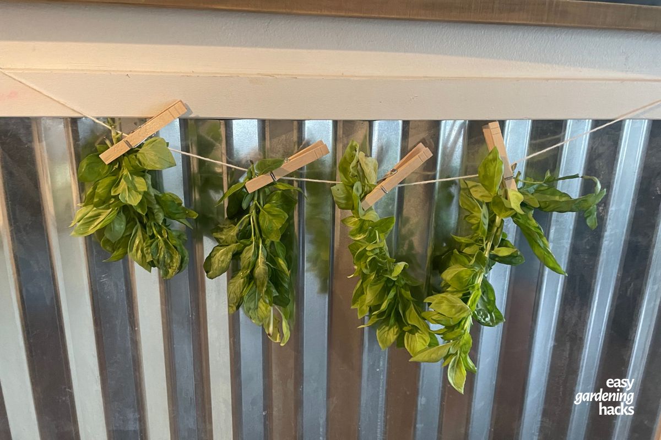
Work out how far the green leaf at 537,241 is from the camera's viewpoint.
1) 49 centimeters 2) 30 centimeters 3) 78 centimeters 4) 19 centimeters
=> 1
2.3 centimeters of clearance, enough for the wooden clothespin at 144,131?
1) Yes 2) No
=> 1
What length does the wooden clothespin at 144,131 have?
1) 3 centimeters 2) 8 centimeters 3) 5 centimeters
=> 2
